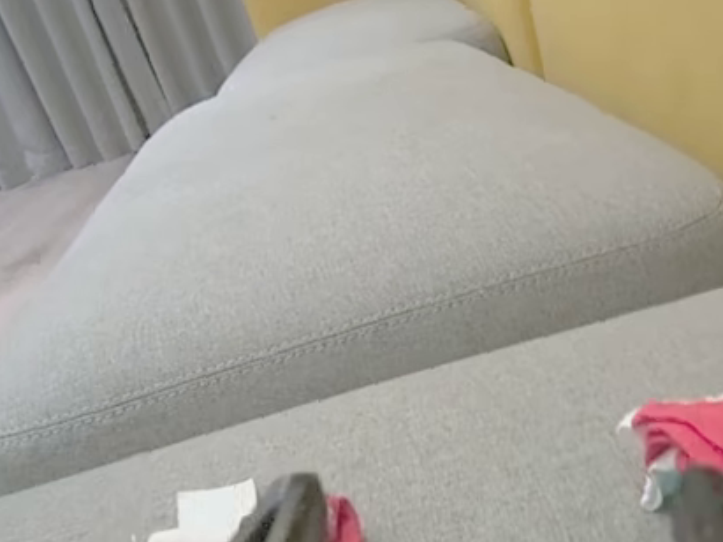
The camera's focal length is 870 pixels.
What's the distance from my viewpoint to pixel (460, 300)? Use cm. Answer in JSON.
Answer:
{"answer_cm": 53}
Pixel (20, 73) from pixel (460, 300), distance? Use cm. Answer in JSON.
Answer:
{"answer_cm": 348}
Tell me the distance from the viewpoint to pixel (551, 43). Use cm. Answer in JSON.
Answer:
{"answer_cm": 134}
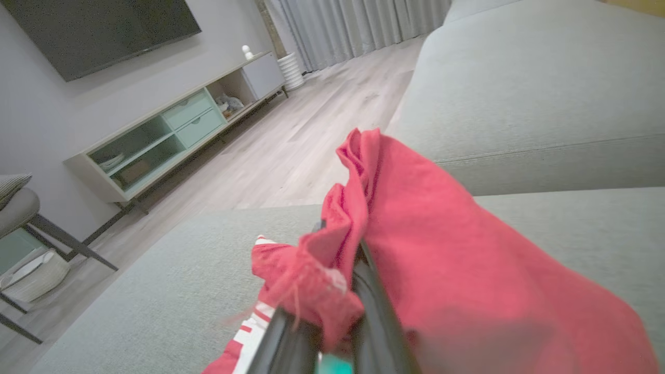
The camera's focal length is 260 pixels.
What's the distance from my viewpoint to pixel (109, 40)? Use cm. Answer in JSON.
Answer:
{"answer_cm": 169}
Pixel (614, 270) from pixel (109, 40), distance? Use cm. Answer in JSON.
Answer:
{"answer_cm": 261}
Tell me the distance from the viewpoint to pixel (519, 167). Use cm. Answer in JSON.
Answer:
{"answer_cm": 35}
